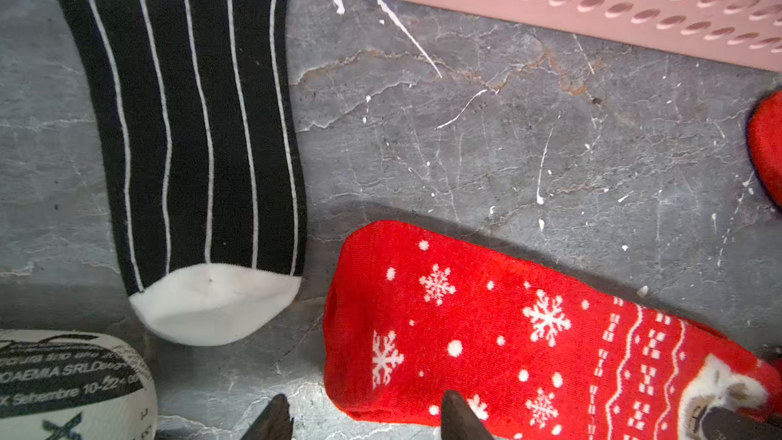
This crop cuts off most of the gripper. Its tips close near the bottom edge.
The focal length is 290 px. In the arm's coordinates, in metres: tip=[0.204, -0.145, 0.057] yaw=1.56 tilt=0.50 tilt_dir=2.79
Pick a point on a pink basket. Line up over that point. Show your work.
Pink basket: at (708, 22)
Spot straight below the gripper: (352, 372)
Error right in the picture ≈ 0.169 m
Error up in the picture ≈ 0.150 m
Picture right, in the arm's axes = (cos(yaw), sin(yaw)) = (cos(1.56), sin(1.56)) = (0.011, 1.000)
Picture up, in the arm's axes = (-sin(yaw), cos(yaw)) = (-1.000, 0.011)
Move = error right × picture right + error up × picture up = 0.169 × (0.011, 1.000) + 0.150 × (-1.000, 0.011) = (-0.148, 0.171) m
New position = tip + move = (0.204, -0.145) + (-0.148, 0.171) = (0.056, 0.026) m
Distance to move = √((-0.148)² + 0.171²) = 0.226 m
Already lined up (within 0.02 m)? 0.226 ≥ 0.02, so no
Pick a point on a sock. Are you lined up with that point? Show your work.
Sock: at (584, 374)
Spot straight below the gripper: (352, 372)
Error right in the picture ≈ 0.124 m
Error up in the picture ≈ -0.013 m
Picture right, in the arm's axes = (cos(yaw), sin(yaw)) = (cos(1.56), sin(1.56)) = (0.011, 1.000)
Picture up, in the arm's axes = (-sin(yaw), cos(yaw)) = (-1.000, 0.011)
Move = error right × picture right + error up × picture up = 0.124 × (0.011, 1.000) + (-0.013) × (-1.000, 0.011) = (0.014, 0.124) m
New position = tip + move = (0.204, -0.145) + (0.014, 0.124) = (0.218, -0.021) m
Distance to move = √(0.014² + 0.124²) = 0.125 m
Lined up (within 0.02 m)? 0.125 ≥ 0.02, so no
